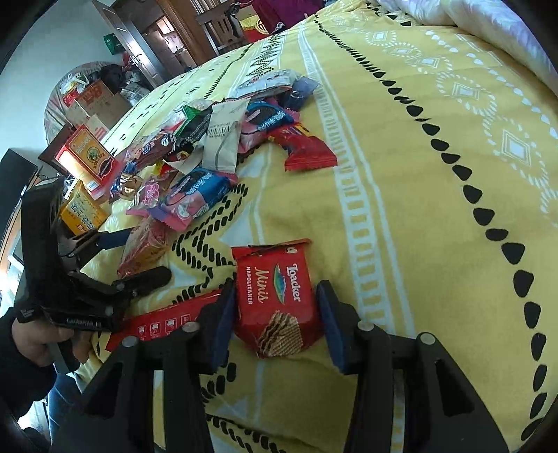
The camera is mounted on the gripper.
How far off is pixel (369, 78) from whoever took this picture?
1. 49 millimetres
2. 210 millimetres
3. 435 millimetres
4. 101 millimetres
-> 2
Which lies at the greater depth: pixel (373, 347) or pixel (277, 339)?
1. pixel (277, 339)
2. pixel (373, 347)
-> 1
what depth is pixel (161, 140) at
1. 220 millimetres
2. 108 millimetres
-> 1
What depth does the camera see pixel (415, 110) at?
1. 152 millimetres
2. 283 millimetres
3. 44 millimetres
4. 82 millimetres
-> 1
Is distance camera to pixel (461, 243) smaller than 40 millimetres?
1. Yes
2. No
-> 2
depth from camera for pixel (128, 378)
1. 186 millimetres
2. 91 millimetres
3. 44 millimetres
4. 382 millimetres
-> 3
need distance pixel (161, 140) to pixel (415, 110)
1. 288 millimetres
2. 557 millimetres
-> 1
